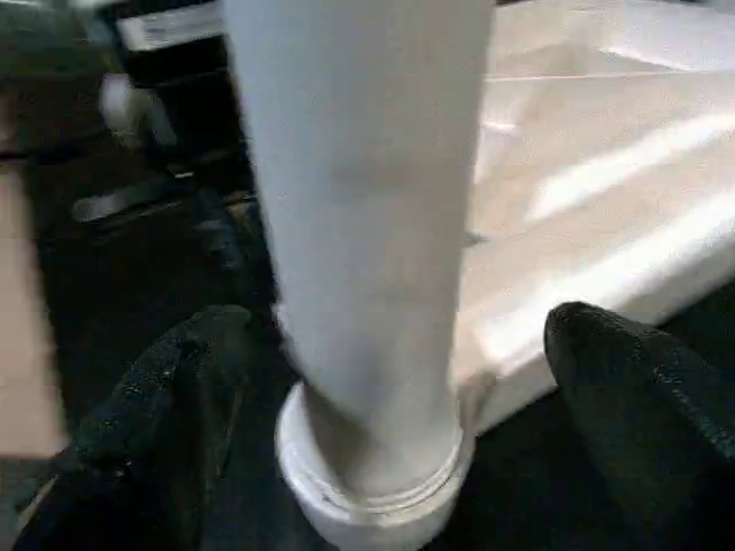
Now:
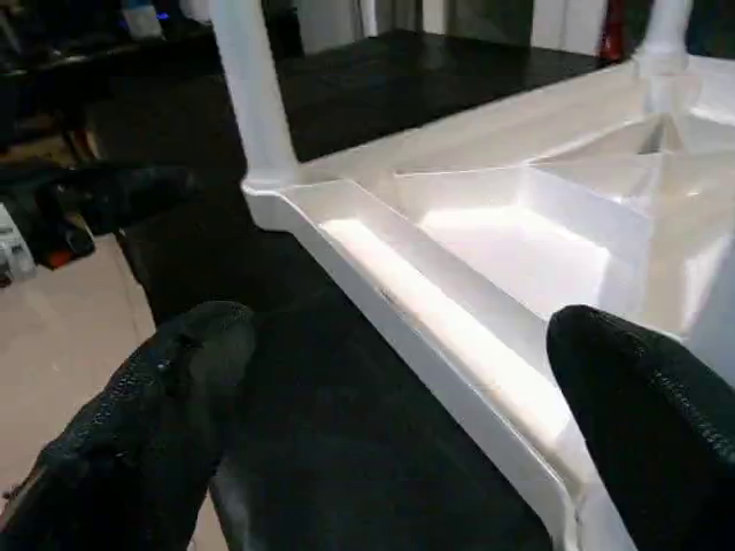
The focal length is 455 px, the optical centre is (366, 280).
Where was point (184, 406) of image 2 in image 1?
on the gripper
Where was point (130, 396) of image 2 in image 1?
on the gripper
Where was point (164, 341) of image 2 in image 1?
on the gripper
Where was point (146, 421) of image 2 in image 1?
on the gripper
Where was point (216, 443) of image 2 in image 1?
on the gripper
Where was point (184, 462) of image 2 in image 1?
on the gripper
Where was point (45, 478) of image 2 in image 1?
on the gripper
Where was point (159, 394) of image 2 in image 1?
on the gripper
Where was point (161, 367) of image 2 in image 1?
on the gripper
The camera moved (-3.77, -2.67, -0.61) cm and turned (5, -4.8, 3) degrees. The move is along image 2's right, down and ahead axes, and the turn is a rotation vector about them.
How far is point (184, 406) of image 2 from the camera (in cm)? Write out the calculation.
In image 1: it moves with the camera, so can't triangulate
Estimated depth ~ 6.9 cm
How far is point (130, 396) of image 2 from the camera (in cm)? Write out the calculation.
In image 1: it moves with the camera, so can't triangulate
Estimated depth ~ 6.2 cm
